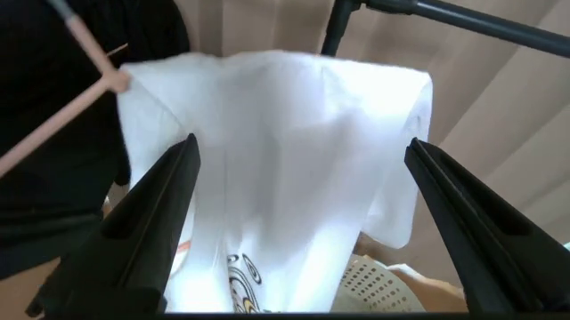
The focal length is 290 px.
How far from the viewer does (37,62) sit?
1.265 ft

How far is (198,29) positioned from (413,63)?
470 mm

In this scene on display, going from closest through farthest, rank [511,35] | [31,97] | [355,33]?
[511,35], [31,97], [355,33]

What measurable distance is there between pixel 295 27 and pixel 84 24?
1.190ft

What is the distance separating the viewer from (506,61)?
590mm

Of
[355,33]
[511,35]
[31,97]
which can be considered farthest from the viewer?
[355,33]

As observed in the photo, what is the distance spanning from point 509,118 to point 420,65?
27.0 centimetres

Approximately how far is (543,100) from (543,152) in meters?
0.174

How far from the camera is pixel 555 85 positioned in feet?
1.989

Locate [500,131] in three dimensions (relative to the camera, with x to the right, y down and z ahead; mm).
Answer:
(546, -74, 715)

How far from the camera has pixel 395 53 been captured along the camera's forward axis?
0.630 meters

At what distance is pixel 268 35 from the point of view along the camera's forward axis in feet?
1.962

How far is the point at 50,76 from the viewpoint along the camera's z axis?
404 mm

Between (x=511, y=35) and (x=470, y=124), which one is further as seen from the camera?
(x=470, y=124)

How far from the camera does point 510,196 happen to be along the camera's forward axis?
0.857 m

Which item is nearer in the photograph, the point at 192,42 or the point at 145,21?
the point at 145,21

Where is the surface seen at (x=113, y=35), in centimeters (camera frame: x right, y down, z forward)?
(-26.3, -19.5, 44.3)

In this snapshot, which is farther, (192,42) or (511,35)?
(192,42)

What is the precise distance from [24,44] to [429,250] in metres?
1.282

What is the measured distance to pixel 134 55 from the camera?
480mm

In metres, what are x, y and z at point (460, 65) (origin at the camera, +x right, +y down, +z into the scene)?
(0.383, -0.207, 0.620)

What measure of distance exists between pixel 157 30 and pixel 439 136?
70.4cm

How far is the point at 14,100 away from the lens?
0.383m
